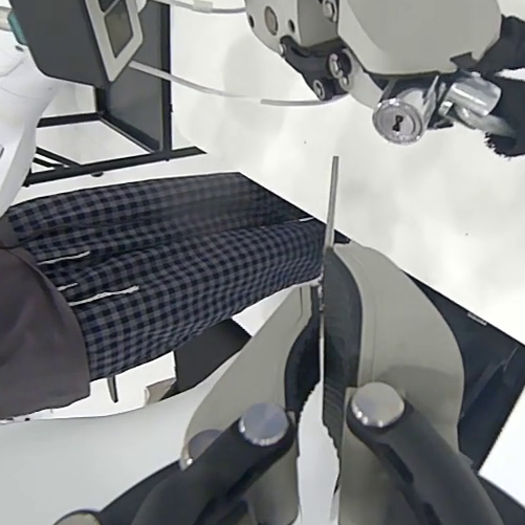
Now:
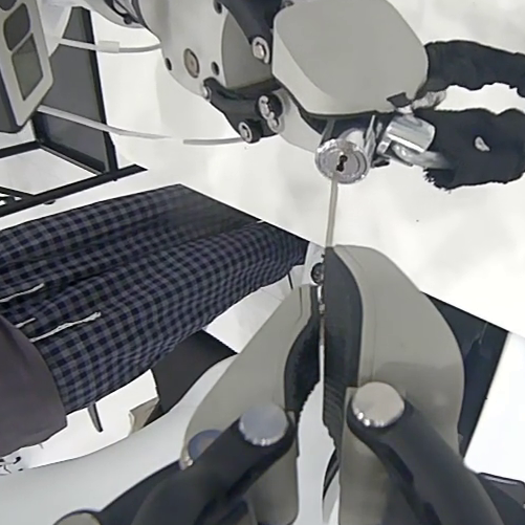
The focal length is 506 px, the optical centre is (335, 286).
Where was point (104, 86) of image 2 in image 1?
[173, 65]
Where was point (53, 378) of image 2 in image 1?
[85, 344]
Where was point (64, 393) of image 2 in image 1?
[93, 359]
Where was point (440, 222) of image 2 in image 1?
[490, 237]
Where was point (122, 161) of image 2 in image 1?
[177, 142]
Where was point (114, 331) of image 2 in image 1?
[149, 307]
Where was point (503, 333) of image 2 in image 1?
out of view
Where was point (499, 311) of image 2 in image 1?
out of view
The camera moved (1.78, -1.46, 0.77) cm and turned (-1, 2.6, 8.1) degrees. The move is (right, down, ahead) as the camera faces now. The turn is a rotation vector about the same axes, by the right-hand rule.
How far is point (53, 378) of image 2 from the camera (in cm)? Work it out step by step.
Match in image 1: (85, 344)
Lens distortion: small
Corrected for the turn = (85, 344) rotated by (1, -2.6, -8.1) degrees = (67, 373)
Shift in x = 67 − 53 = 14 px
Pixels from centre = 67 − 335 = -268 px
Depth = (focal length × move right − pixels from centre × move ahead) ÷ shift = (506 × 1.78 − (-268) × 0.77) ÷ 14 = (900.68 − (-206.36)) ÷ 14 = 1107.04 ÷ 14 = 79.1 cm
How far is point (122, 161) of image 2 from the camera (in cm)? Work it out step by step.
Match in image 1: (177, 142)
Lens distortion: small
Corrected for the turn = (177, 142) rotated by (1, -2.6, -8.1) degrees = (131, 156)
Shift in x = 131 − 122 = 9 px, too small to triangulate
Depth by eye ≈ 123.0 cm
